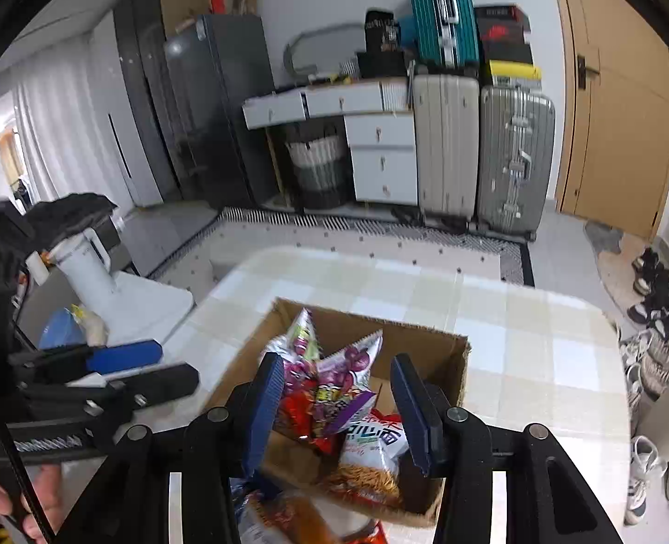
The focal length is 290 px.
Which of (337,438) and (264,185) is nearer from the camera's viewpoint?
(337,438)

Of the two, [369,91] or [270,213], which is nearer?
[369,91]

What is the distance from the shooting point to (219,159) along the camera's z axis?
6.705ft

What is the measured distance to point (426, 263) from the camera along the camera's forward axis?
4.475ft

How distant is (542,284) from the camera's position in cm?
113.3

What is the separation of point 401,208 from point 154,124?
2.503 metres

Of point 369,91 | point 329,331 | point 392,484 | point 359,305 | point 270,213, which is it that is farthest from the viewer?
point 270,213

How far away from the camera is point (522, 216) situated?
1.318 metres

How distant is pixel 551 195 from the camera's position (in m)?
1.606

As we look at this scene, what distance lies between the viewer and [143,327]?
63.0 cm

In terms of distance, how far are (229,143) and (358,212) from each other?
111.4cm

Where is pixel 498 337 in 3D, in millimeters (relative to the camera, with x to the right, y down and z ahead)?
(236, 90, 353)

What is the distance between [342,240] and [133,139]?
276.2 cm

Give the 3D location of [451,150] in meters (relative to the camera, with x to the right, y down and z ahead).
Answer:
(0.618, -0.653, 1.323)

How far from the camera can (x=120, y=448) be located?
0.051m

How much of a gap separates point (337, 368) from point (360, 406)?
5.0 cm

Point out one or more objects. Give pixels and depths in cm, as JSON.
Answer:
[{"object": "open cardboard box", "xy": [426, 355], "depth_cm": 26.6}, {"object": "purple grape bag", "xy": [351, 364], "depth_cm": 25.5}]

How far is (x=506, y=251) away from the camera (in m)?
1.357
